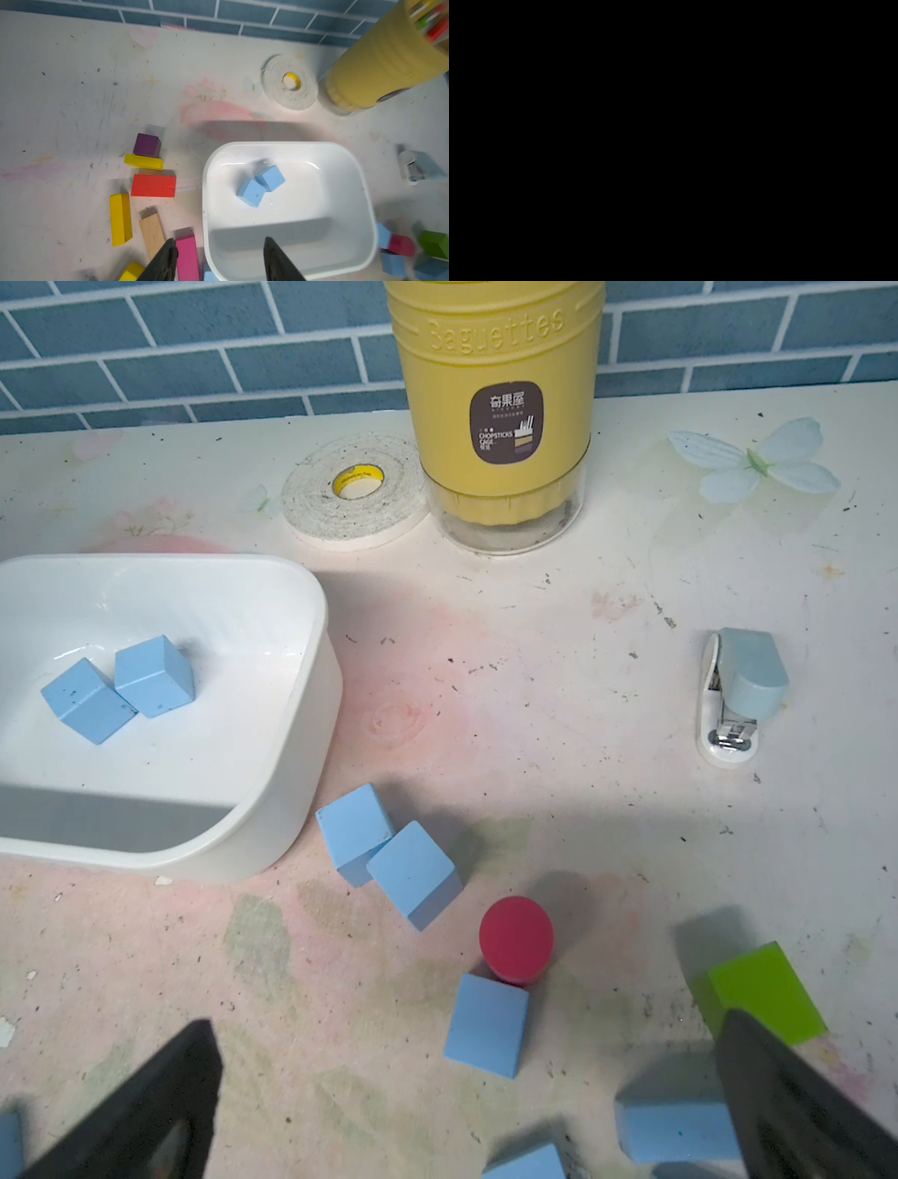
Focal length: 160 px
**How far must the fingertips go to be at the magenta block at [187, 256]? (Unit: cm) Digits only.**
16.7

